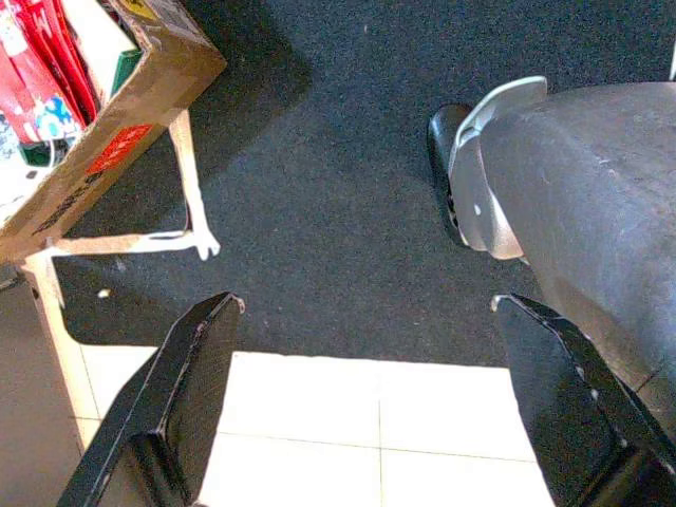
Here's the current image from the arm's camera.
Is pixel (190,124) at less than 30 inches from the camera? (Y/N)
Y
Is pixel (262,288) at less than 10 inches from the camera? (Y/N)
N
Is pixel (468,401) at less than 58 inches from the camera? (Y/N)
Y
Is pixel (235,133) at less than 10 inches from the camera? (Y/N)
N
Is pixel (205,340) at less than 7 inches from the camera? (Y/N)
Y
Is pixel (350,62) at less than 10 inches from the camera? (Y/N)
N
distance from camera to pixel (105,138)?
Approximately 19.7 inches
